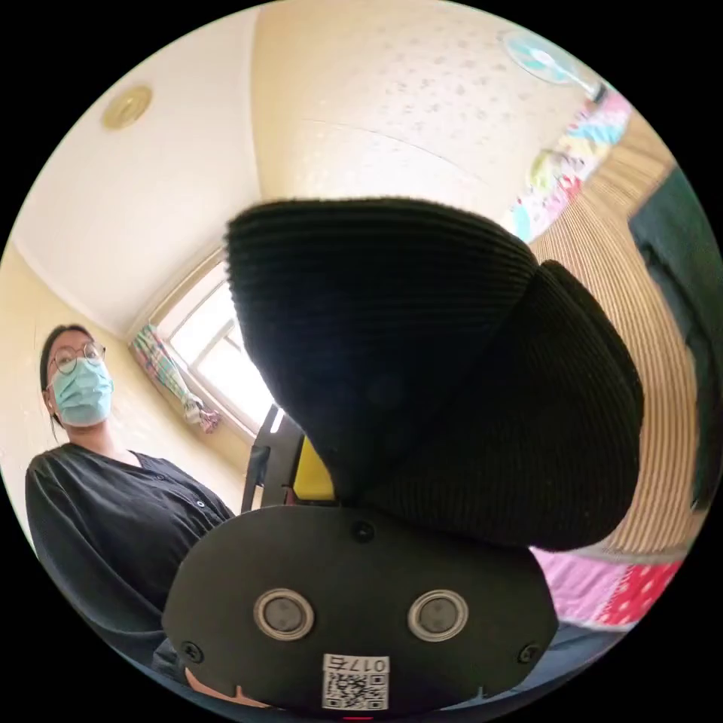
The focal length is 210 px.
depth of the point at <312, 494>
Round it.
Close to 6 cm.
depth of the point at <389, 193>
Round it.
Close to 133 cm.
depth of the point at <300, 487>
Round it.
Close to 6 cm.
Give me the direct distance from the point at <389, 193> to the point at <312, 494>. Round it.
The distance is about 192 cm.
